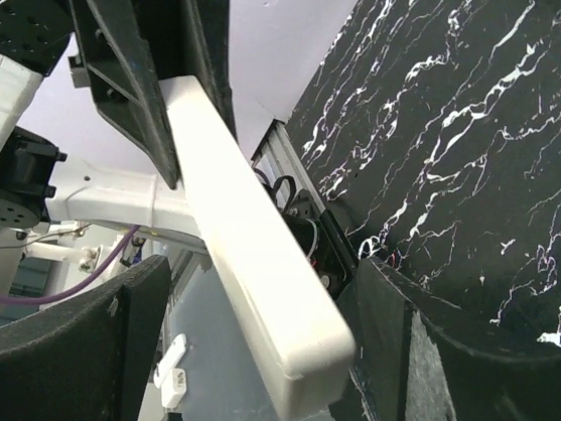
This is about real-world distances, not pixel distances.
Operator: Please compute the straight-line distance between the spot at (x=366, y=160) and the spot at (x=485, y=148). No need to be exact.
Robot: 18 centimetres.
Operator: is the spot at (x=376, y=253) more distant from the lens than the spot at (x=485, y=148)
Robot: Yes.
Operator: Please report the distance between the lens and the spot at (x=35, y=171). No need to be exact.
Robot: 46 centimetres.
Operator: What's the z-distance of the spot at (x=188, y=394) from the camera? No need to be exact.
Robot: 82 centimetres.
Operator: Depth of the spot at (x=147, y=72) from the viewer? No need to be exact.
Robot: 17 centimetres.
Operator: What's the camera's distance to the spot at (x=366, y=160)? No need to be exact.
Robot: 56 centimetres.
Operator: Along the viewing direction, how far away is the spot at (x=386, y=183)? No need to be exact.
Robot: 52 centimetres.
